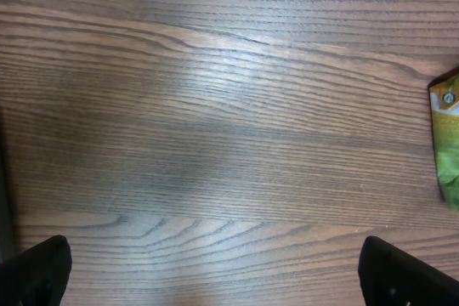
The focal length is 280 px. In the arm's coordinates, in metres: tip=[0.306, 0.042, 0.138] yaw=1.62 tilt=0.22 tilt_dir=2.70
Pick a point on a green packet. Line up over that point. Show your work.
Green packet: at (456, 93)
Spot straight below the gripper: (191, 147)
Offset right in the picture ≈ 0.221 m
Offset up in the picture ≈ 0.049 m
Picture right, in the arm's axes = (cos(yaw), sin(yaw)) = (cos(1.62), sin(1.62)) = (-0.049, 0.999)
Picture up, in the arm's axes = (-sin(yaw), cos(yaw)) = (-0.999, -0.049)
Move = offset right * picture right + offset up * picture up = 0.221 * (-0.049, 0.999) + 0.049 * (-0.999, -0.049) = (-0.060, 0.218) m
Target = tip + move = (0.306, 0.042) + (-0.060, 0.218) = (0.246, 0.260) m
Distance to move = sqrt((-0.060)^2 + 0.218^2) = 0.226 m
Already lined up (within 0.02 m)? 0.226 >= 0.02, so no
